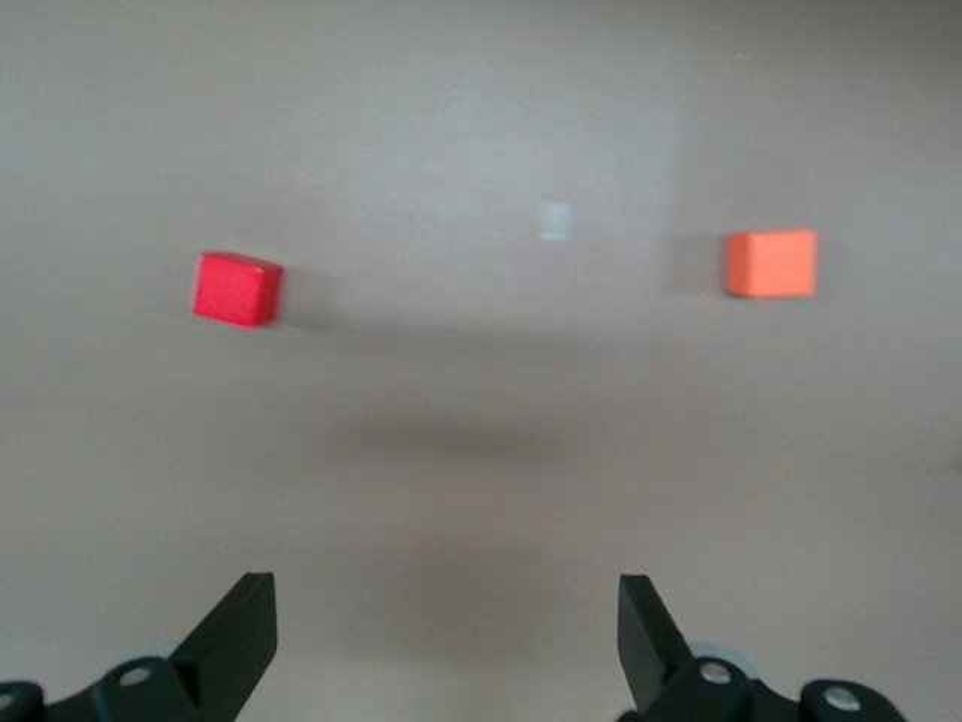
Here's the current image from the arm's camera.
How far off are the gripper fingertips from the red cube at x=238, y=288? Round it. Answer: About 36 cm.
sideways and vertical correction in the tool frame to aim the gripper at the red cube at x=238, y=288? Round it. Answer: Left by 18 cm, then up by 10 cm.
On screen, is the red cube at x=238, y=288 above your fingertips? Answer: Yes.
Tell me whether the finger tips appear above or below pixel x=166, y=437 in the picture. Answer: Below.
